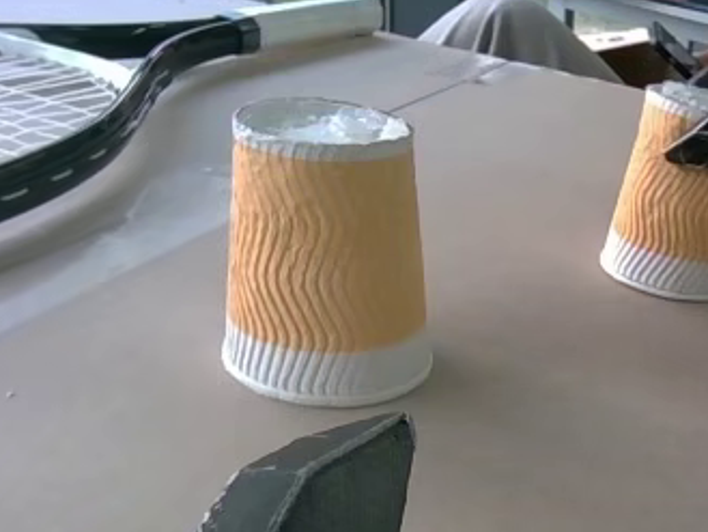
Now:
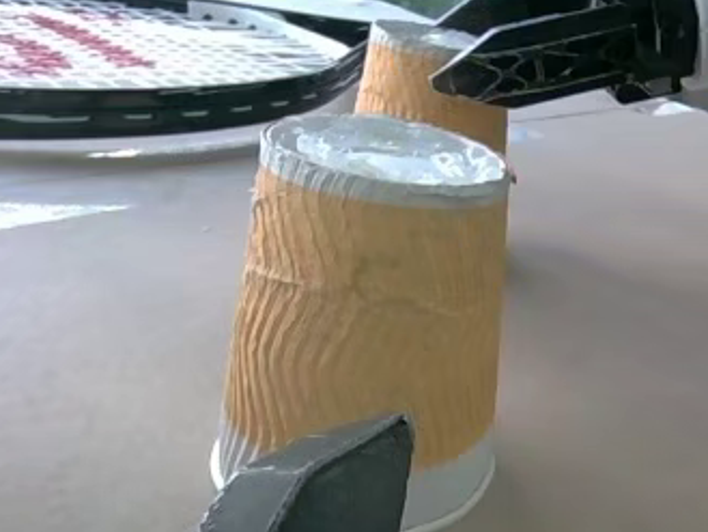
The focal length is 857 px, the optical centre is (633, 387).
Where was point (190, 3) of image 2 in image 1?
out of view
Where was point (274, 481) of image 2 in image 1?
on the gripper
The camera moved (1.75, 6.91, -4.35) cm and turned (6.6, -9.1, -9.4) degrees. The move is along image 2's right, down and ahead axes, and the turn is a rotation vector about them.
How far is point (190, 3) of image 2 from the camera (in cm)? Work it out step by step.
Same point in image 1: out of view, so can't triangulate
Depth by eye ≈ 57.2 cm
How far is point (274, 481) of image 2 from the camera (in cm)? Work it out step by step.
Same point in image 1: it moves with the camera, so can't triangulate
Depth by eye ≈ 7.3 cm
